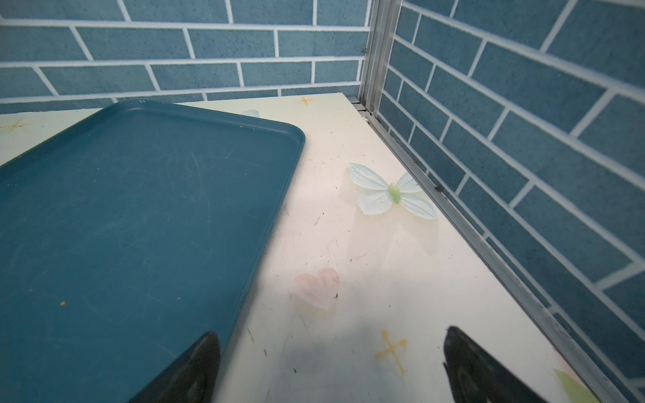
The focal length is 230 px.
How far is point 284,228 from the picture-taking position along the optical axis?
218 mm

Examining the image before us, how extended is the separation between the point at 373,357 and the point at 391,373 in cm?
1.4

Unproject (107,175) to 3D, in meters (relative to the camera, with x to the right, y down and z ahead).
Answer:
(-0.226, -0.034, 0.232)

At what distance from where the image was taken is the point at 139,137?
27.8 cm

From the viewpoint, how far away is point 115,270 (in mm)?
171

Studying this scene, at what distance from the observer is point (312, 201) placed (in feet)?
0.80

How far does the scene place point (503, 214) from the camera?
0.27m

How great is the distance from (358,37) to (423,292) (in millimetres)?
408

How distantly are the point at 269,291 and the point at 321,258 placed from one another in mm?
51

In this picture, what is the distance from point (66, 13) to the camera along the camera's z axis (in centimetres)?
27.3

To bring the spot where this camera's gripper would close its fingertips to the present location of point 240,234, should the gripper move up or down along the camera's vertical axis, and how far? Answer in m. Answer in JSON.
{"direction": "up", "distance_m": 0.031}

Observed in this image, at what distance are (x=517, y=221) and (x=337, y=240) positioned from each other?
0.20 meters

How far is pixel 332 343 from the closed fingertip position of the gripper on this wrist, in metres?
0.07

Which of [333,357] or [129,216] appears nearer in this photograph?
[333,357]

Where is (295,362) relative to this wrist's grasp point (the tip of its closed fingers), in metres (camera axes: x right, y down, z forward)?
(-0.020, 0.043, 0.055)

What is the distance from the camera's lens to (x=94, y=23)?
0.29 metres

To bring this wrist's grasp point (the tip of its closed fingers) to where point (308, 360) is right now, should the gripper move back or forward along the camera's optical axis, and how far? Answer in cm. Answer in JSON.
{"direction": "forward", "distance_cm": 5.7}

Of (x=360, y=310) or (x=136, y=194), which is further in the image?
(x=136, y=194)

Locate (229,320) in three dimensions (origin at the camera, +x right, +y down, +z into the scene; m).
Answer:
(-0.068, 0.071, 0.157)

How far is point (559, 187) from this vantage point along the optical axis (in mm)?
208

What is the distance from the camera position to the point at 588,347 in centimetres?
21.2

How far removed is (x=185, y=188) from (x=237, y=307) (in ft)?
0.46

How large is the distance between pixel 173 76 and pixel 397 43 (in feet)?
1.19

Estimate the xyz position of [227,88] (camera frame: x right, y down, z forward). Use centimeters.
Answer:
(-17.1, -19.4, 38.5)

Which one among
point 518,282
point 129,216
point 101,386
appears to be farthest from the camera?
point 518,282

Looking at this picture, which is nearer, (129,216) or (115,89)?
(129,216)

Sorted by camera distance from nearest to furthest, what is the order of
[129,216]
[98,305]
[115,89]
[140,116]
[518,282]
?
1. [98,305]
2. [129,216]
3. [518,282]
4. [140,116]
5. [115,89]
